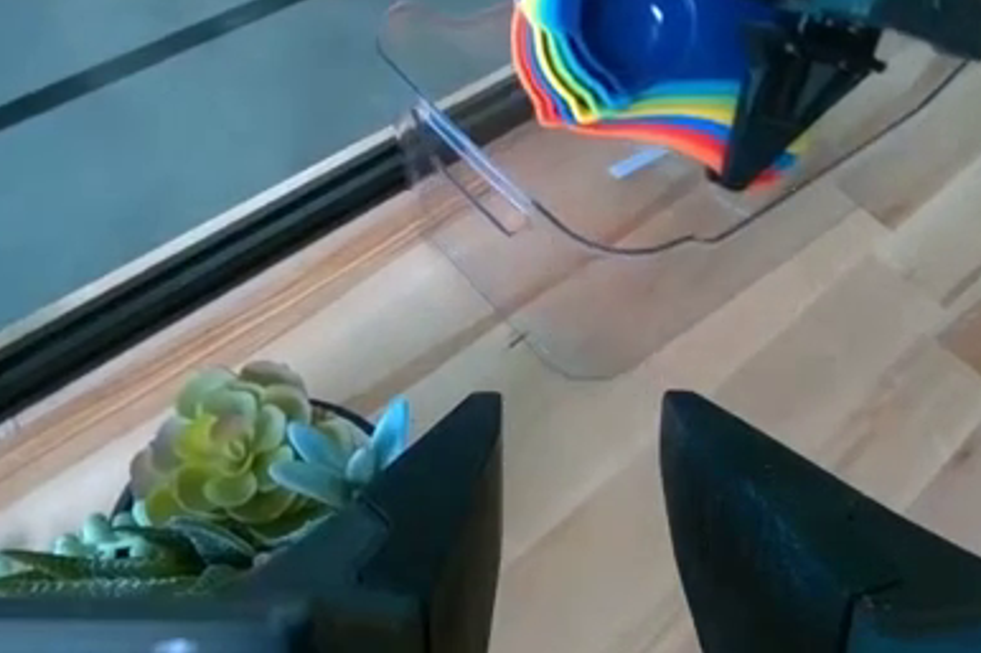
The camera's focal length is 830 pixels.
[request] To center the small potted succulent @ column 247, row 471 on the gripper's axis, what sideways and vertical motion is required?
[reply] Left: 9.3 cm, down: 8.4 cm
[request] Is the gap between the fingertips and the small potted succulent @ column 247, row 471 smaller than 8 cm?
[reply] Nope
